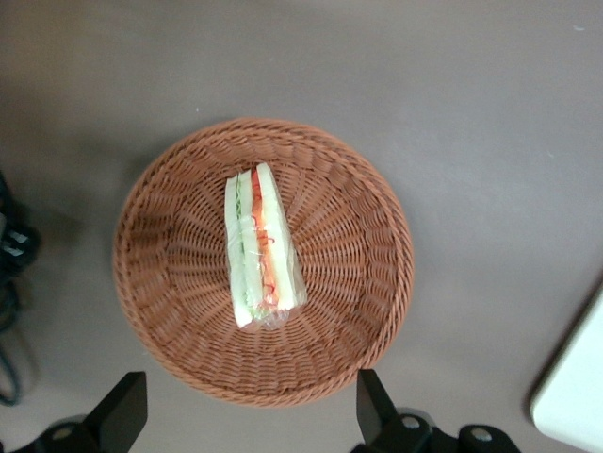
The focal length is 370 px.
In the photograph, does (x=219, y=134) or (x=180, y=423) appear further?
(x=180, y=423)

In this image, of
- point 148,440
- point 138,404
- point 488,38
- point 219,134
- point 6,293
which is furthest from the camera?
point 148,440

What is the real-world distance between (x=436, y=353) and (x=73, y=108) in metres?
0.486

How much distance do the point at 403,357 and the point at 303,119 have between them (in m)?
0.296

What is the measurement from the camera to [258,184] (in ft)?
1.117

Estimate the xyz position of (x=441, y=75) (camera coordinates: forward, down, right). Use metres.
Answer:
(0.368, -0.157, 0.139)

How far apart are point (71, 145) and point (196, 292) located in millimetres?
206

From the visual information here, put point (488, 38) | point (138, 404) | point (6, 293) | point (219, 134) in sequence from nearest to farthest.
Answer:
point (138, 404) → point (219, 134) → point (488, 38) → point (6, 293)

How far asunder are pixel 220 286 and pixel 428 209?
242 mm

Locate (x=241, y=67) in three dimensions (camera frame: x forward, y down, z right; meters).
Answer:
(0.369, -0.166, -0.063)

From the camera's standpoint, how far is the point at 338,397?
445 millimetres

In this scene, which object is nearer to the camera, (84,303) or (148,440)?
(84,303)

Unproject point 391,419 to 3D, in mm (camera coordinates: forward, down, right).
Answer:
(109, 56, 26)

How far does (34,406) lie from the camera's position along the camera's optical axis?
0.456 metres

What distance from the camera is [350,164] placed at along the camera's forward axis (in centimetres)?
32.8

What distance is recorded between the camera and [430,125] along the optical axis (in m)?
0.378

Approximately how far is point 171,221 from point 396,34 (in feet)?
0.980

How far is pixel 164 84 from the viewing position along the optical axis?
37.4 cm

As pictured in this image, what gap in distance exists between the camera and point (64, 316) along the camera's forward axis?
43.0 cm

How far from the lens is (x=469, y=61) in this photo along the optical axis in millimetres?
365

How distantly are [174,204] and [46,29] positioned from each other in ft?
0.699

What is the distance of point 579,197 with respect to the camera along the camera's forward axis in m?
0.391

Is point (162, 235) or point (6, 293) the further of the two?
point (6, 293)
